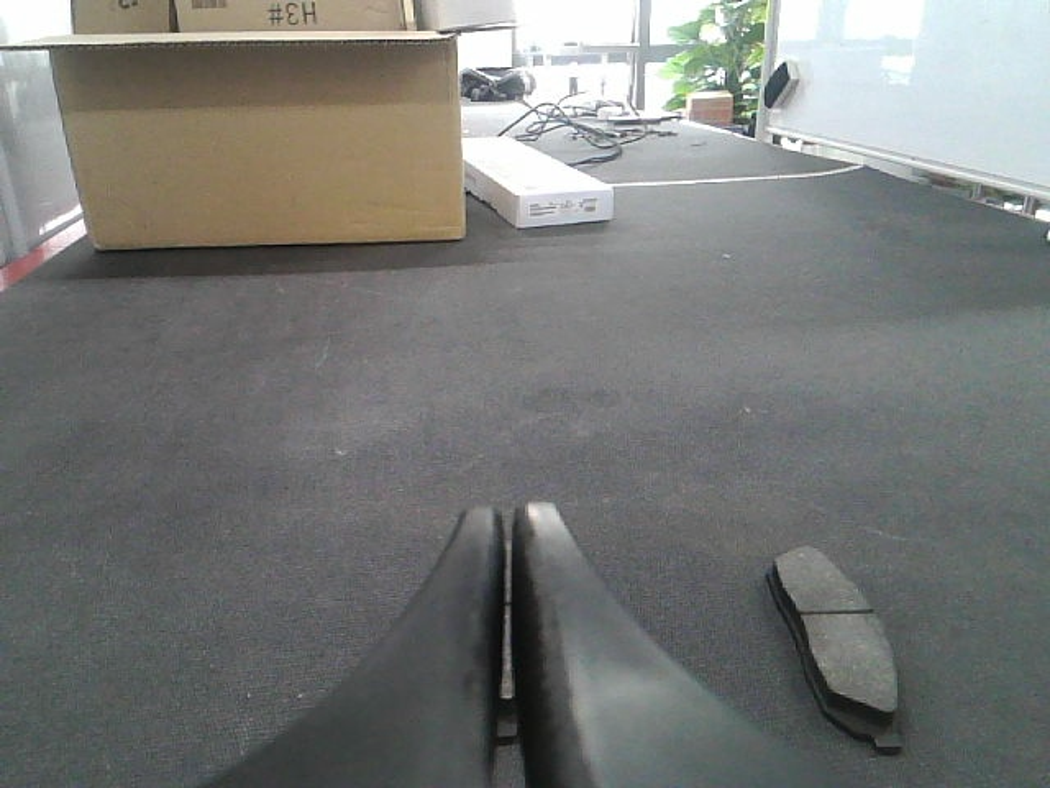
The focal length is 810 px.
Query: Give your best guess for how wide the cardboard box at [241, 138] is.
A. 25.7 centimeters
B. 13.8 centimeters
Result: A. 25.7 centimeters
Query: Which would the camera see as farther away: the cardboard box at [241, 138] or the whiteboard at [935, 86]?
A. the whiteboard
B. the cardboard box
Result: A. the whiteboard
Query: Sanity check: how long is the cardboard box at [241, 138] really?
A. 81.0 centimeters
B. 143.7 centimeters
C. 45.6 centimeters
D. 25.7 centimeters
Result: C. 45.6 centimeters
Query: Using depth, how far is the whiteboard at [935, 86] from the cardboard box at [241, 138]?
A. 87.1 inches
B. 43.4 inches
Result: B. 43.4 inches
